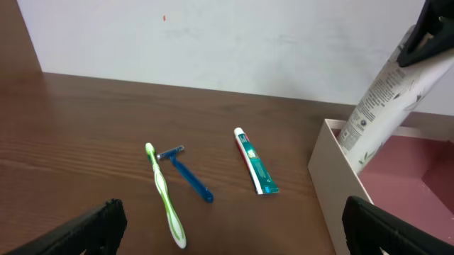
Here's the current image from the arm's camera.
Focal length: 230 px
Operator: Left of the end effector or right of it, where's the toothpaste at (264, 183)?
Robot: right
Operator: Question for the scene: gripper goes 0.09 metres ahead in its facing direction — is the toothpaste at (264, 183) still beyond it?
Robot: yes
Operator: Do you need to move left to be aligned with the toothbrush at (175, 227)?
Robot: yes
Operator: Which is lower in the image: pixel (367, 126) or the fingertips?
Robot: the fingertips
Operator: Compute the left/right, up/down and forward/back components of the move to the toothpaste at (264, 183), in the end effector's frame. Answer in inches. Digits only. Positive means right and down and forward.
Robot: 2.0, 5.5, 7.3
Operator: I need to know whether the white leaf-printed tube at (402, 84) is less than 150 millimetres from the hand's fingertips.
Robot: no
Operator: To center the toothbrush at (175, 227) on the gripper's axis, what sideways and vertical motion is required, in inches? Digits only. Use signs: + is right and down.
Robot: -2.3, 5.5
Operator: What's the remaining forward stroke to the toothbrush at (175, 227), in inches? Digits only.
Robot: 4.3
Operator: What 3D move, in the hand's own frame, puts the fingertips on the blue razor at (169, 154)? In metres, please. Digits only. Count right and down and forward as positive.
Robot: -0.095, 0.129, 0.241
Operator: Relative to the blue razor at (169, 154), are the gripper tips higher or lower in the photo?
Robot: lower
